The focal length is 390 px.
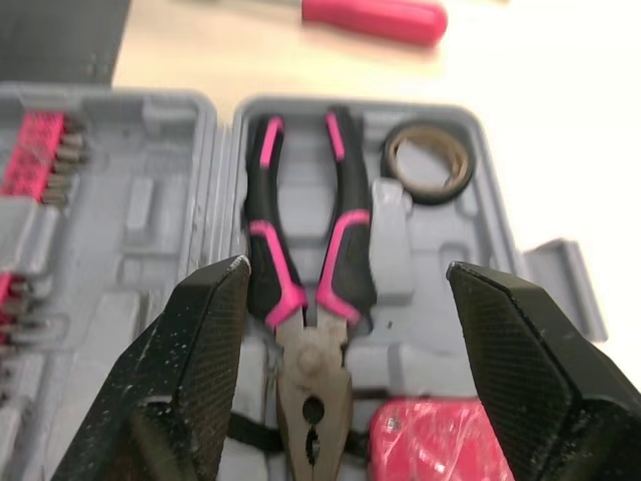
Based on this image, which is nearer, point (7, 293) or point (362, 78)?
point (7, 293)

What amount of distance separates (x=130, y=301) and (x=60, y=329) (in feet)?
0.10

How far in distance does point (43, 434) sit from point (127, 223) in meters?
0.08

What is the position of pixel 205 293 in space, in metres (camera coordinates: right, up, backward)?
(-0.022, -0.009, -0.073)

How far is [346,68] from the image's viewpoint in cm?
22.6

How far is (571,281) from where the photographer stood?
0.472 feet

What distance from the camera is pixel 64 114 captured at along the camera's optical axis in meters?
0.18

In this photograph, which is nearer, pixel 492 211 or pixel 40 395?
pixel 40 395

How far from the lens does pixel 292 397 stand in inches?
5.27

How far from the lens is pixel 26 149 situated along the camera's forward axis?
0.540 feet

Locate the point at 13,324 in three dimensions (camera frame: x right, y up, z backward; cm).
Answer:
(-11.3, -3.0, -14.1)

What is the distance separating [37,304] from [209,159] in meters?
0.09

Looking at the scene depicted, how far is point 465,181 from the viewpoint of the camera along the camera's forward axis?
181mm

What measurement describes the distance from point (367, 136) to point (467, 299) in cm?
11.9

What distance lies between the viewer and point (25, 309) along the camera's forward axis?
0.471ft

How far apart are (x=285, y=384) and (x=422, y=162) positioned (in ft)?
0.39

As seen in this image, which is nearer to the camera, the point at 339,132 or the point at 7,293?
the point at 7,293

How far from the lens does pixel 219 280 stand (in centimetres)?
8.1

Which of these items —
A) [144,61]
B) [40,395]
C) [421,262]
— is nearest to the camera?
[40,395]

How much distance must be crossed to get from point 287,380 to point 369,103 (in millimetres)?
132

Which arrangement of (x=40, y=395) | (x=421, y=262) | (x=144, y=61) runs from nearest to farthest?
(x=40, y=395) → (x=421, y=262) → (x=144, y=61)

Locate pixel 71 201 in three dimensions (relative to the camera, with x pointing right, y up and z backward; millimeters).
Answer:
(-108, 18, -166)

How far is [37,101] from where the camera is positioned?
17.4 centimetres
